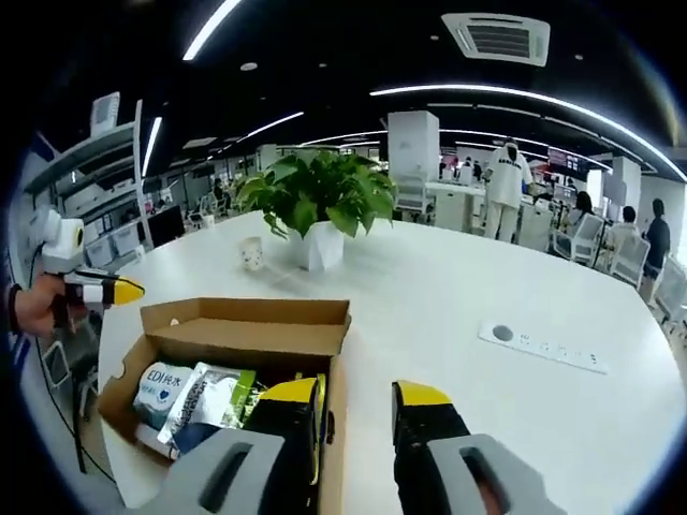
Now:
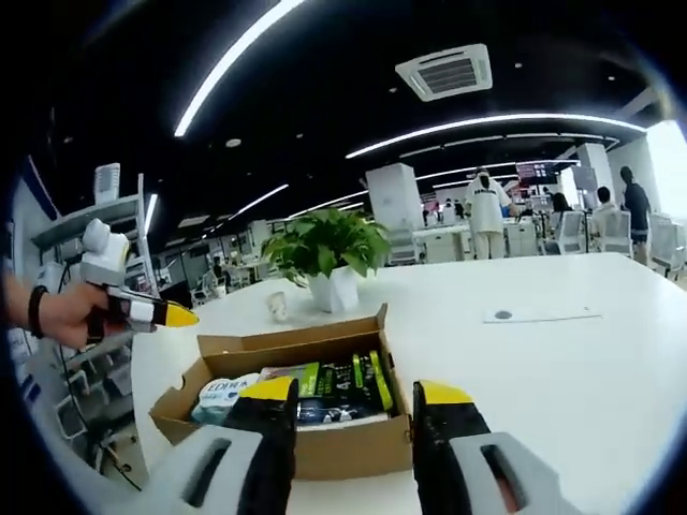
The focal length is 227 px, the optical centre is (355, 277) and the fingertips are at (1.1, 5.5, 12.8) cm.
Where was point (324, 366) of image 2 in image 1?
[261, 381]
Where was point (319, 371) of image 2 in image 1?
[252, 388]
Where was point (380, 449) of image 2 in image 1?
out of view
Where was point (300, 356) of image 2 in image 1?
[237, 360]
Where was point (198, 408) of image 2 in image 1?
[137, 400]
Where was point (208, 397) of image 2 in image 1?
[146, 389]
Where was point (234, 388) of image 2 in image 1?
[167, 386]
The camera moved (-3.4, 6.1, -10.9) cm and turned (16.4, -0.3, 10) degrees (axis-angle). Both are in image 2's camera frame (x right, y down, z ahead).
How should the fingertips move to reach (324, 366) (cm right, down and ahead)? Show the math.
Same point in image 1: (261, 381)
Lens distortion: too large to triangulate
Depth by eye ≈ 27.2 cm
Right of the camera ≈ -3.9 cm
Down from the camera ≈ 11.4 cm
From the fingertips = (right, down, depth) − fingertips = (-3.9, 11.4, 27.2) − (1.1, 5.5, 12.8) = (-5.0, 5.9, 14.4) cm
If I closed now, would that point be between the fingertips? no
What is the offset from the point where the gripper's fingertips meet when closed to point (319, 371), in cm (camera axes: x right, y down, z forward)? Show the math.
Same point in image 1: (252, 388)
Lens distortion: too large to triangulate
Depth by eye ≈ 26.0 cm
Right of the camera ≈ -4.4 cm
Down from the camera ≈ 11.6 cm
From the fingertips = (right, down, depth) − fingertips = (-4.4, 11.6, 26.0) − (1.1, 5.5, 12.8) = (-5.5, 6.1, 13.2) cm
If I closed now, would that point be between the fingertips? no
